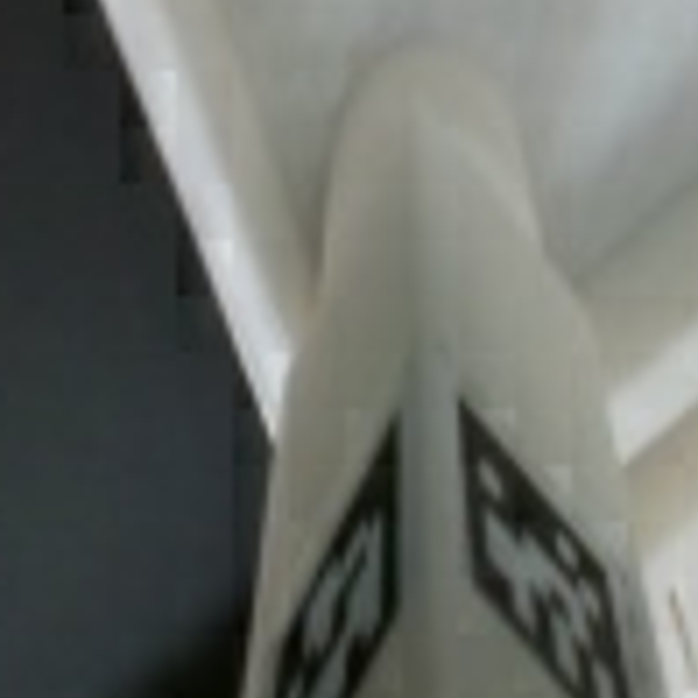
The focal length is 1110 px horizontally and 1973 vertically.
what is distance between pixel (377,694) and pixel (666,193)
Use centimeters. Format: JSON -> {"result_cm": 11.1}
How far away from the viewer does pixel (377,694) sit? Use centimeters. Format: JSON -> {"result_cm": 8.7}
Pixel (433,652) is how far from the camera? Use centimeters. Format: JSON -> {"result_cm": 8.2}
